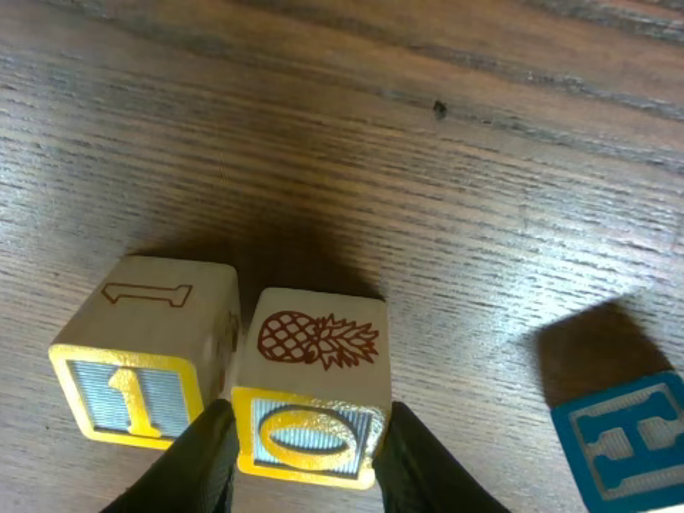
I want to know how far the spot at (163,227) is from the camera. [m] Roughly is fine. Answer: 0.10 m
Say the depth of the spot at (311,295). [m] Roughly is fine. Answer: 0.11 m
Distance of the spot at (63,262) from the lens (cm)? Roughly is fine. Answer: 11 cm
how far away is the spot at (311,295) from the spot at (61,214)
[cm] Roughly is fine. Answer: 6 cm
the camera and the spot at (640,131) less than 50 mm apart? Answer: No
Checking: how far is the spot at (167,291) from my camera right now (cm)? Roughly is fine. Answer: 10 cm
